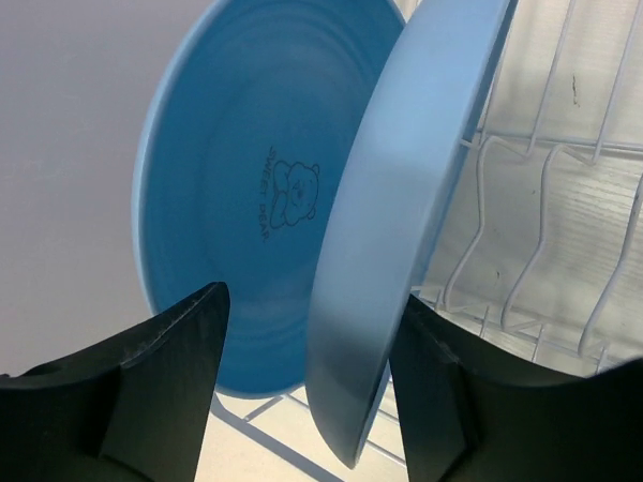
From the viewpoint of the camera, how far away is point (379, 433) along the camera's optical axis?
0.305 metres

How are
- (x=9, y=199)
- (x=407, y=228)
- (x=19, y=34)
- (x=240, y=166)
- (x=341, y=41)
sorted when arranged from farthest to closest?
(x=9, y=199), (x=19, y=34), (x=341, y=41), (x=240, y=166), (x=407, y=228)

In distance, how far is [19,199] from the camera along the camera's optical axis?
9.66 inches

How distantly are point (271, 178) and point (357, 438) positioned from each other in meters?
0.112

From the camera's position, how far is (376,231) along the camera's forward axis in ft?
0.331

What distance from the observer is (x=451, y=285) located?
0.890 feet

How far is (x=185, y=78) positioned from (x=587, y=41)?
0.745ft

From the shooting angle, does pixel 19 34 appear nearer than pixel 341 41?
No

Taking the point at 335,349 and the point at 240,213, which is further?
the point at 240,213

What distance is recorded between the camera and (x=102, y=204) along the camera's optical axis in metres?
0.288

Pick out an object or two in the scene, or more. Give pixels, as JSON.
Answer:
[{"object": "white wire dish rack", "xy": [540, 250]}]

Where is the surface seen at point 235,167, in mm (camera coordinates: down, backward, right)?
(-29, -166, -34)

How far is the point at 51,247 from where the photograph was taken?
0.271 metres

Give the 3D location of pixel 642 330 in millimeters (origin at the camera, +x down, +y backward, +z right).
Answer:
(48, -219, 171)

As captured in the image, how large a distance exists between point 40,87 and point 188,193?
0.159 m

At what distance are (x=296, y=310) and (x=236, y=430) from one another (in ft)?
0.764

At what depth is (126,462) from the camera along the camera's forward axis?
74 mm

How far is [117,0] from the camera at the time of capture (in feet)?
0.817
